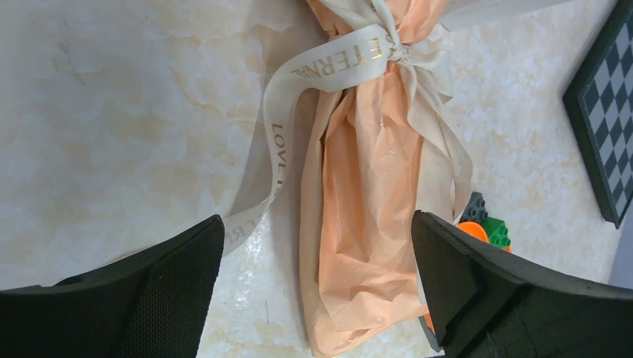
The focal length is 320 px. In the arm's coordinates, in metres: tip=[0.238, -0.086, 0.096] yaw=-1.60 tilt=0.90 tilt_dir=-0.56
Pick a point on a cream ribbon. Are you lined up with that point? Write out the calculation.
Cream ribbon: at (345, 63)
Spot straight below the gripper: (256, 194)
Gap right in the picture ~ 0.024 m
Gap up in the picture ~ 0.076 m
Picture right, in the arm's axes = (cos(yaw), sin(yaw)) = (cos(-1.60), sin(-1.60)) = (-0.029, -1.000)
Picture up, in the arm's axes = (-sin(yaw), cos(yaw)) = (1.000, -0.029)
Move = gap right * picture right + gap up * picture up = 0.024 * (-0.029, -1.000) + 0.076 * (1.000, -0.029) = (0.075, -0.026) m
New position = tip + move = (0.238, -0.086) + (0.075, -0.026) = (0.313, -0.112) m
Length of the move = sqrt(0.075**2 + (-0.026)**2) = 0.079 m
Lined up (within 0.02 m)? 0.079 >= 0.02, so no
